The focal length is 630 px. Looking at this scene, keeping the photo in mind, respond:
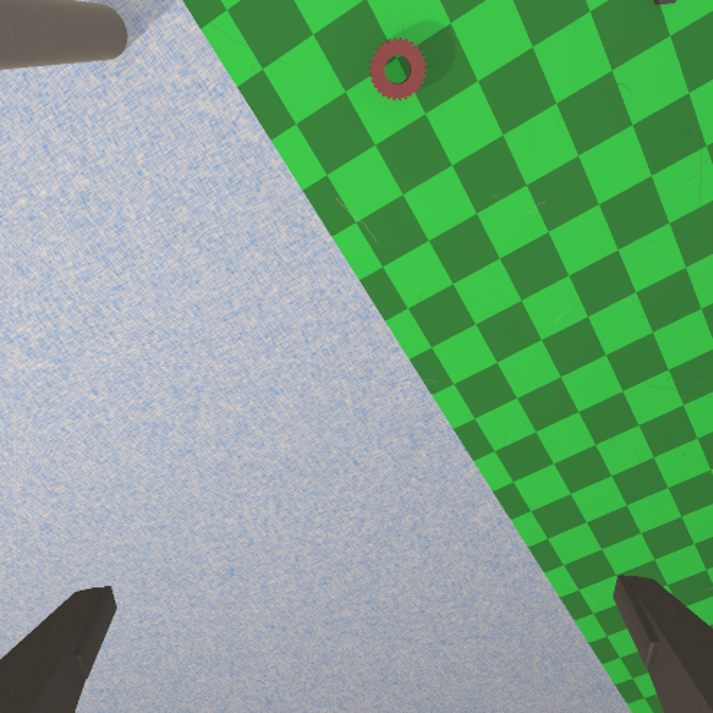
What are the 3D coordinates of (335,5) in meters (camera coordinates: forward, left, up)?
(0.329, 0.011, 0.181)

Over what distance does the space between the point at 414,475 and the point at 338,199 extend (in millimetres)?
1279

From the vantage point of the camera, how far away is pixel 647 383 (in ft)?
1.403

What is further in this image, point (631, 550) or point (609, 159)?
point (631, 550)

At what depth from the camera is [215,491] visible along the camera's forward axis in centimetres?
160.5

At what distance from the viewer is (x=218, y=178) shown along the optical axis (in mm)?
1256

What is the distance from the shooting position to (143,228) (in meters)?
1.302

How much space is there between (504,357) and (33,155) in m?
1.161

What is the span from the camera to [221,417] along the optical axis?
4.942 feet

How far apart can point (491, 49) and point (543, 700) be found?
2.124 meters

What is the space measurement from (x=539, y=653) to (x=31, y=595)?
1479mm

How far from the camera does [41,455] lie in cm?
155.7

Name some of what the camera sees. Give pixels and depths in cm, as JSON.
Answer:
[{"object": "gear", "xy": [409, 81], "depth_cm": 33.4}]

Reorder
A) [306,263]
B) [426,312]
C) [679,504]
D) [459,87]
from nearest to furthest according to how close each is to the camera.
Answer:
[459,87]
[426,312]
[679,504]
[306,263]

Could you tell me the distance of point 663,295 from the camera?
39.9 cm

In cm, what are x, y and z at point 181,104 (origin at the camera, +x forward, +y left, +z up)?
(119.6, 32.9, 47.2)

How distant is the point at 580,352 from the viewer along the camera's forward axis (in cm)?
41.7

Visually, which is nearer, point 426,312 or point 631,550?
point 426,312
